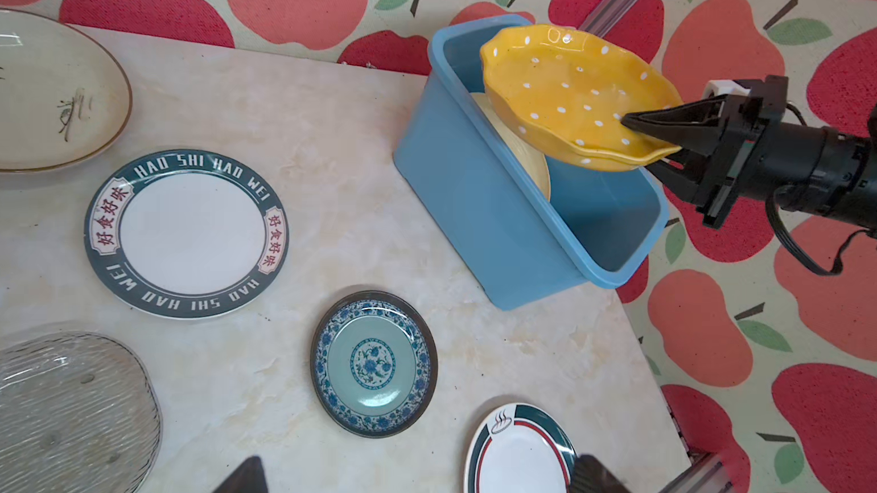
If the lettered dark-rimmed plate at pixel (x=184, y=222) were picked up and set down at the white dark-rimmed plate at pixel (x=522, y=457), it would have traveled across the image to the right.
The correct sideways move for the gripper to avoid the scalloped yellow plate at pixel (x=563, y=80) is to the left.
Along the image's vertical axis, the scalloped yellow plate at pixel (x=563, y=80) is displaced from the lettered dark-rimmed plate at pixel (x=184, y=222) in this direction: up.
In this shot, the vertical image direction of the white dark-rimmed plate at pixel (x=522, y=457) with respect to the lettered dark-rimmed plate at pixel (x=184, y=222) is down.
